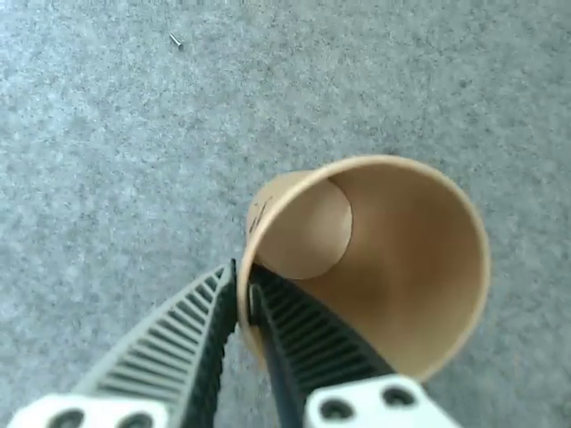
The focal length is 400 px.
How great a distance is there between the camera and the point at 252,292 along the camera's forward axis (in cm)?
11.5

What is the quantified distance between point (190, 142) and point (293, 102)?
5.6 centimetres

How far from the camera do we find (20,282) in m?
0.17

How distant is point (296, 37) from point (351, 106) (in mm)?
45

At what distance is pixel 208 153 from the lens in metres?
0.19

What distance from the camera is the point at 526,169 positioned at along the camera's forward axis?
221mm

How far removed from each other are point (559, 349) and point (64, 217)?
0.819 feet

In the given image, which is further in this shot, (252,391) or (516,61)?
(516,61)

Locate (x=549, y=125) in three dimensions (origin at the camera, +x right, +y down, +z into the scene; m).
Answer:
(0.149, -0.051, 0.229)

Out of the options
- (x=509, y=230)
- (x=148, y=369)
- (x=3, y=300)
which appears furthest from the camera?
(x=509, y=230)

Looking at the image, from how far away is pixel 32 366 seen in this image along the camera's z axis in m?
0.17

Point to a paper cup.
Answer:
(392, 268)

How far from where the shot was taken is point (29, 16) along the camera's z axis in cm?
18.9

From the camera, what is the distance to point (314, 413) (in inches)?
2.74

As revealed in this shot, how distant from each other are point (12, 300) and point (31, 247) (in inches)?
0.92

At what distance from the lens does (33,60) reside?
187 mm

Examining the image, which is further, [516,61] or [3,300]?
[516,61]

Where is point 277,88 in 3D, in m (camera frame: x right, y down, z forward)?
(-0.004, -0.064, 0.203)
